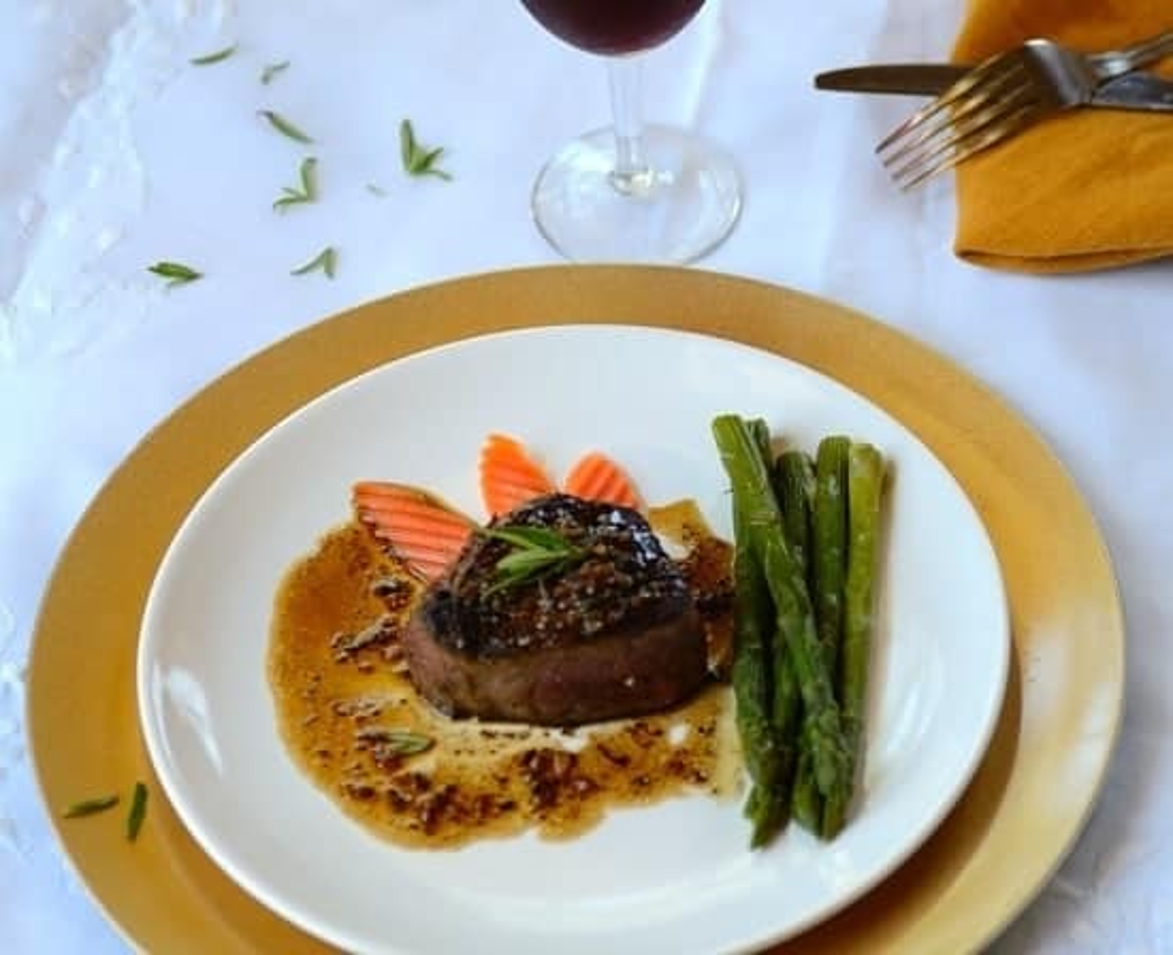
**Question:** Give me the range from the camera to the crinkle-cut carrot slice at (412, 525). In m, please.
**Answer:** 0.818

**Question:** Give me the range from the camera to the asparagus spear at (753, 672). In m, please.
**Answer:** 0.753

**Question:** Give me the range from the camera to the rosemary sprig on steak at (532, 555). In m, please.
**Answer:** 0.763

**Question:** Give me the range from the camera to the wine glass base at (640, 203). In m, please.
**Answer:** 0.963

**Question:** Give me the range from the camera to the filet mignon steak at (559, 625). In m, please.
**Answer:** 0.754

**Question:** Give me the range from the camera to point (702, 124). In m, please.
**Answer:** 1.008

